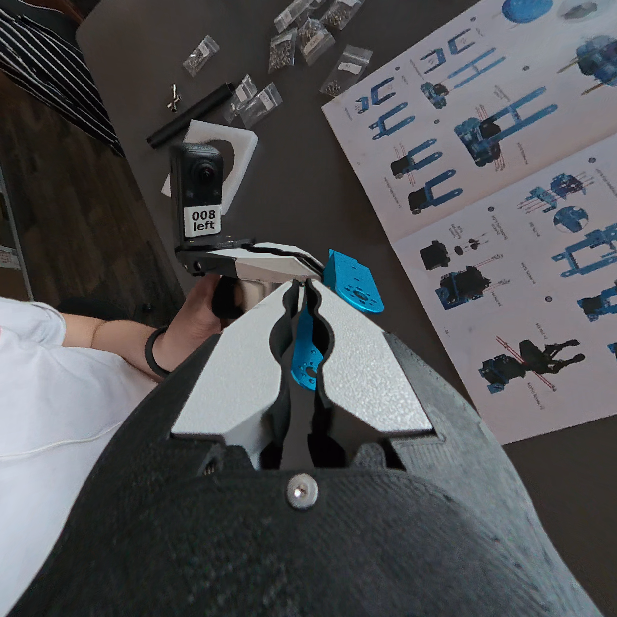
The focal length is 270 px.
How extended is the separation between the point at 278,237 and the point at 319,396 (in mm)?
285

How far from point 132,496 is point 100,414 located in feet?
1.099

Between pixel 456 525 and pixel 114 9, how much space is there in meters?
0.882

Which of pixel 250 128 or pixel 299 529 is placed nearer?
pixel 299 529

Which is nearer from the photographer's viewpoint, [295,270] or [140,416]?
[140,416]

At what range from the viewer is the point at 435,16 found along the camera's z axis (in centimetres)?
30.1

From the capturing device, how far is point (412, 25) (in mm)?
309

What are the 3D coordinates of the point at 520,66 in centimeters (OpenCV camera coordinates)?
(20.5, -23.6, 25.8)

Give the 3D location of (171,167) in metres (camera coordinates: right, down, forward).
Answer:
(-0.120, -0.124, 0.231)

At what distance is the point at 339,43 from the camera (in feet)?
1.109

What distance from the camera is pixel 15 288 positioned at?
219.3 cm

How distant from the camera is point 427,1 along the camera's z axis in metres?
0.307

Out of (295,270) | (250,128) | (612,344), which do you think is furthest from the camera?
(250,128)

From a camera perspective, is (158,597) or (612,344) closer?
(158,597)

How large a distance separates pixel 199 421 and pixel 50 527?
31.2 centimetres

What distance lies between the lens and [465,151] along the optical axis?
0.859 feet

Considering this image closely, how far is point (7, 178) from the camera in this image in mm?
2624

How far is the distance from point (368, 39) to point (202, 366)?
1.444ft

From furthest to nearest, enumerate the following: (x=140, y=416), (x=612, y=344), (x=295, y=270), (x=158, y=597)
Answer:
(x=612, y=344)
(x=295, y=270)
(x=140, y=416)
(x=158, y=597)

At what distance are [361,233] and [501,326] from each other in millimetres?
163

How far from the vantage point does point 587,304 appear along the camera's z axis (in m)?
0.227

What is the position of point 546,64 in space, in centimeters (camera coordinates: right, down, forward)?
(22.3, -22.8, 24.9)

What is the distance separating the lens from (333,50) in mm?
340
